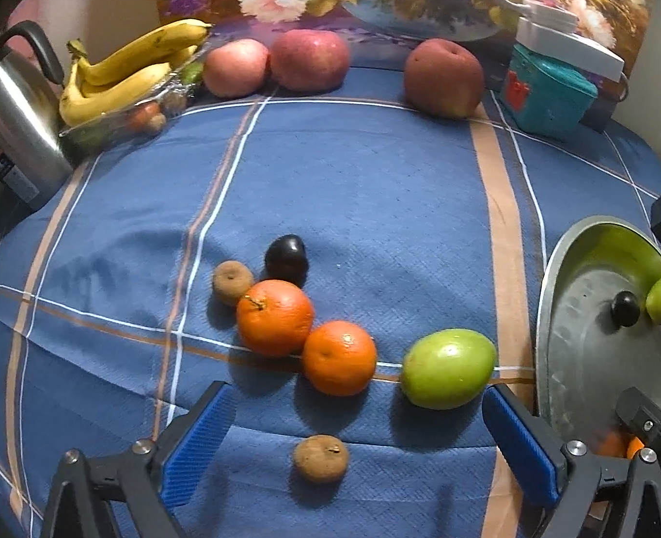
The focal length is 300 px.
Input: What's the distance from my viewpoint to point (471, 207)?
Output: Along the camera's viewing axis, point (471, 207) is 19.1 cm out.
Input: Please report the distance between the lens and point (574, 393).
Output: Looking through the camera, point (574, 393) is about 13.5 cm away.
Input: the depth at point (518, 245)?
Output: The estimated depth of point (518, 245) from the camera is 17.8 cm.
